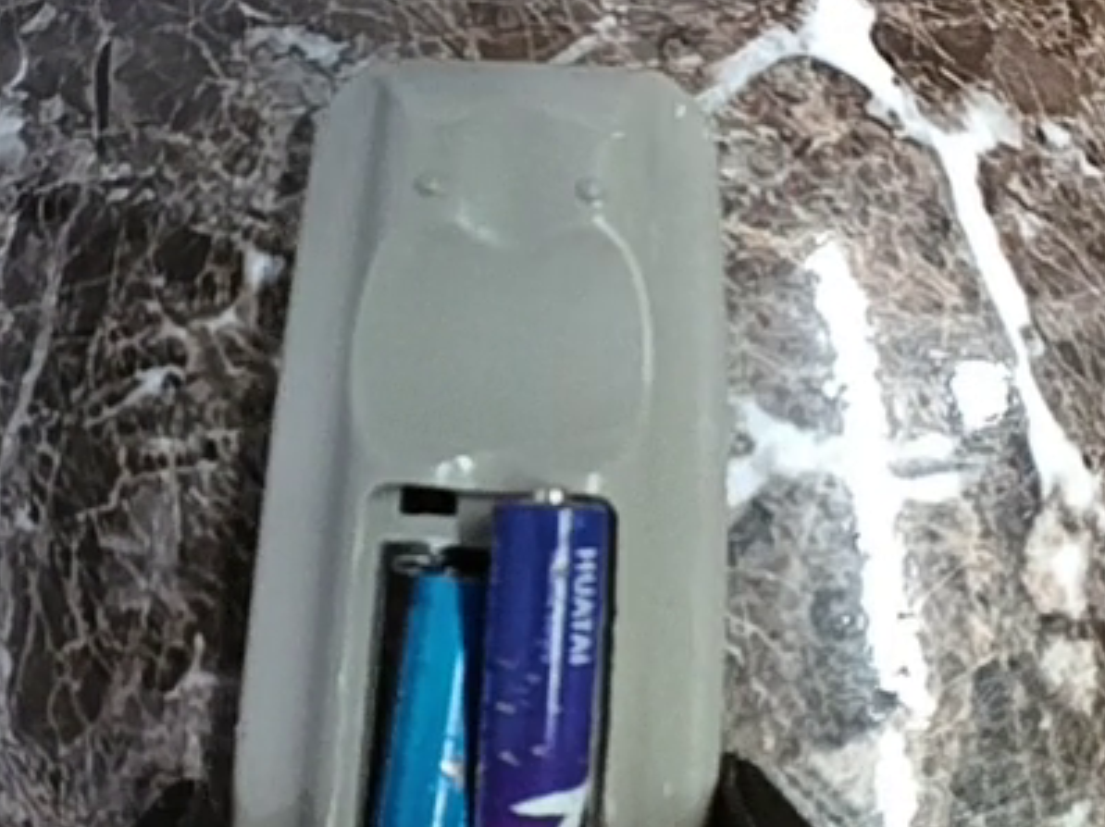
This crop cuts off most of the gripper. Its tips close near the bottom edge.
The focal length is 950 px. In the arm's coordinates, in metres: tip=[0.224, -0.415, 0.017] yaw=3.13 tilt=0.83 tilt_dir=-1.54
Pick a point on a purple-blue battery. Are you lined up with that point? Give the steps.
Purple-blue battery: at (553, 545)
Spot straight below the gripper: (463, 819)
Gap right in the image ≈ 0.010 m
Gap up in the image ≈ 0.027 m
Image right, in the arm's axes = (cos(yaw), sin(yaw)) = (cos(3.13), sin(3.13)) = (-1.000, 0.012)
Image up, in the arm's axes = (-sin(yaw), cos(yaw)) = (-0.012, -1.000)
Move = gap right × image right + gap up × image up = 0.010 × (-1.000, 0.012) + 0.027 × (-0.012, -1.000) = (-0.010, -0.027) m
Target = tip + move = (0.224, -0.415) + (-0.010, -0.027) = (0.214, -0.442) m
Distance to move = √((-0.010)² + (-0.027)²) = 0.029 m
Lined up (within 0.02 m)? 0.029 ≥ 0.02, so no
